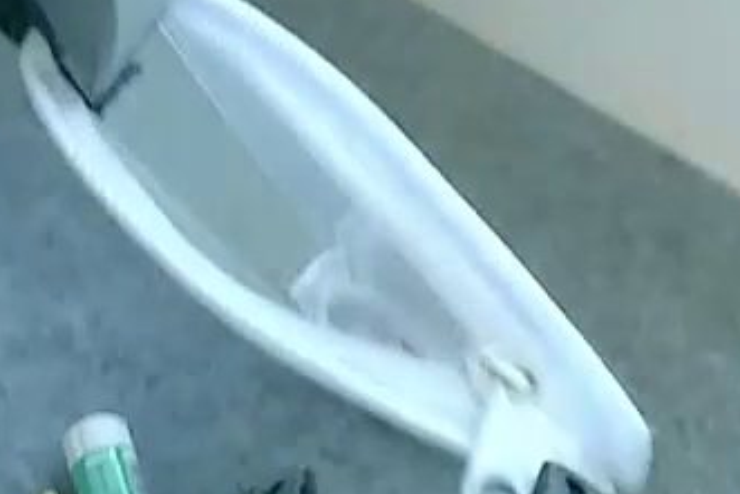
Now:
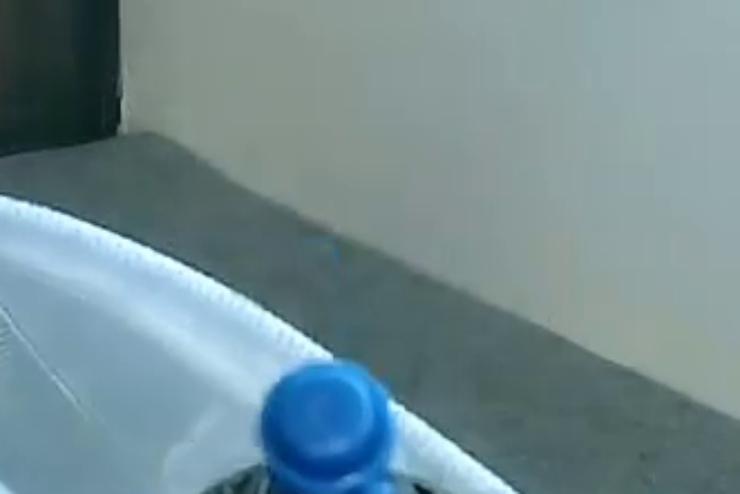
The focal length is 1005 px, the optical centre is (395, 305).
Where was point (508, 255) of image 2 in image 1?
[516, 0]
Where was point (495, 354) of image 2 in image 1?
[493, 100]
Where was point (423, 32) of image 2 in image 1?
out of view
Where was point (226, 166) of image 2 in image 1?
out of view
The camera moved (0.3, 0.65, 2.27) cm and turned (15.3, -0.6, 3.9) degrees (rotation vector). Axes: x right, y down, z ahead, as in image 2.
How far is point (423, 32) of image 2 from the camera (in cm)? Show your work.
In image 1: out of view, so can't triangulate
Estimated depth ≈ 52.4 cm
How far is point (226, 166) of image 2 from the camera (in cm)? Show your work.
In image 1: out of view, so can't triangulate
Estimated depth ≈ 66.8 cm
